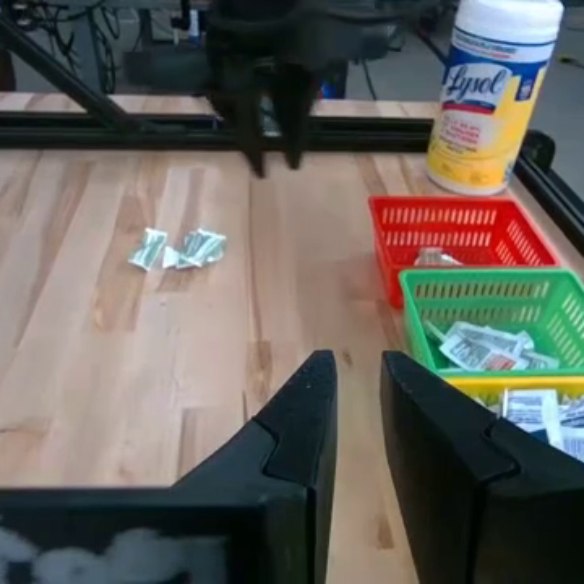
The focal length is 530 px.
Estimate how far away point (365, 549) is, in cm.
31.3
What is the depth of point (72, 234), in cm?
52.7
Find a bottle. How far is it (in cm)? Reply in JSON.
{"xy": [505, 31], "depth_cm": 52.7}
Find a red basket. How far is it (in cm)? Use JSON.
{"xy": [479, 227], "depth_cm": 54.3}
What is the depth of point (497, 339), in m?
0.43
